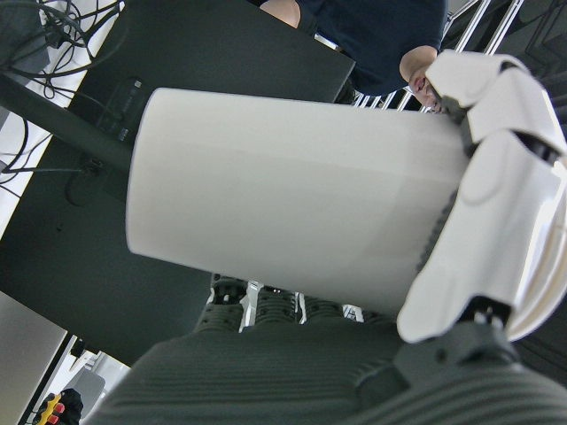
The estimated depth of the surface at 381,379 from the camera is 3 inches.
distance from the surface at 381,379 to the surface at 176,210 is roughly 3 inches
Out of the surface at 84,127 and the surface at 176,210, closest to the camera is the surface at 176,210.
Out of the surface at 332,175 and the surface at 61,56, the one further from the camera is the surface at 61,56.
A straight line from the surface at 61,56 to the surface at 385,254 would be 27 inches long.
